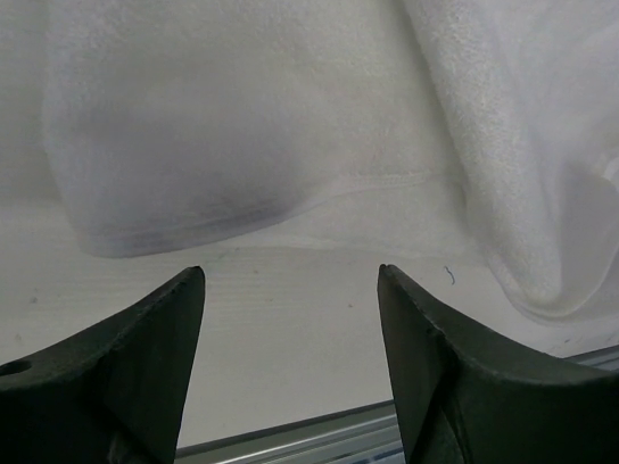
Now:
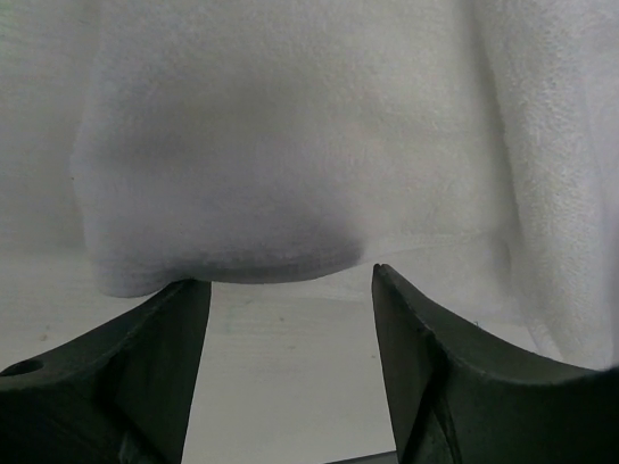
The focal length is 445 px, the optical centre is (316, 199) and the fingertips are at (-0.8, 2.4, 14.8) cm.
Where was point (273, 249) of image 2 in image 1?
[236, 200]
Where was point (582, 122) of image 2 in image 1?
[492, 53]
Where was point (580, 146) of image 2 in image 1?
[494, 75]
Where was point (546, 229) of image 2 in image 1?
[478, 157]
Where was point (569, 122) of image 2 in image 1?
[478, 53]
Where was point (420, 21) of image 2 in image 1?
out of view
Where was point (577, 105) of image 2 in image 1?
[484, 37]
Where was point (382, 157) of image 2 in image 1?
[323, 105]
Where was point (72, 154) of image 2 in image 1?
[40, 125]
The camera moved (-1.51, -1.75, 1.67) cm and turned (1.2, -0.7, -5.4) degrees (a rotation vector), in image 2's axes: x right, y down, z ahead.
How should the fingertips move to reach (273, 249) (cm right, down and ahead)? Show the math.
In image 1: (236, 200)
Lens distortion: small
Without the rotation = (236, 200) rotated by (-1.2, 0.7, 5.4) degrees = (241, 202)
Shift in y = 202 - 249 = -47 px
Pixels from centre = 202 - 199 = 3 px
Depth = (focal length * move down - pixels from centre * move ahead) / shift = (445 * (-1.75) - 3 * 1.67) / (-47) = (-778.75 - 5.01) / (-47) = -783.76 / (-47) = 16.7 cm
Right of the camera = (x - centre x) * depth / focal length = (273 - 316) * 16.7 / 445 = -1.6 cm
Down from the camera = (y - centre y) * depth / focal length = (249 - 199) * 16.7 / 445 = 1.9 cm
From the fingertips = (right, down, depth) - fingertips = (-1.6, 1.9, 16.7) - (-0.8, 2.4, 14.8) = (-0.8, -0.5, 1.9) cm
Between the fingers? no
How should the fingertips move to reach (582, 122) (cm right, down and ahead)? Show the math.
In image 1: (492, 53)
Lens distortion: small
Without the rotation = (492, 53) rotated by (-1.2, 0.7, 5.4) degrees = (510, 80)
Shift in x = 510 - 582 = -72 px
Pixels from centre = 510 - 316 = 194 px
Depth = (focal length * move right - pixels from centre * move ahead) / shift = (445 * (-1.51) - 194 * 1.67) / (-72) = (-671.95 - 323.98) / (-72) = -995.93 / (-72) = 13.8 cm
Right of the camera = (x - centre x) * depth / focal length = (582 - 316) * 13.8 / 445 = 8.2 cm
Down from the camera = (y - centre y) * depth / focal length = (122 - 199) * 13.8 / 445 = -2.4 cm
From the fingertips = (right, down, depth) - fingertips = (8.2, -2.4, 13.8) - (-0.8, 2.4, 14.8) = (9.0, -4.8, -1.0) cm
Between the fingers? no
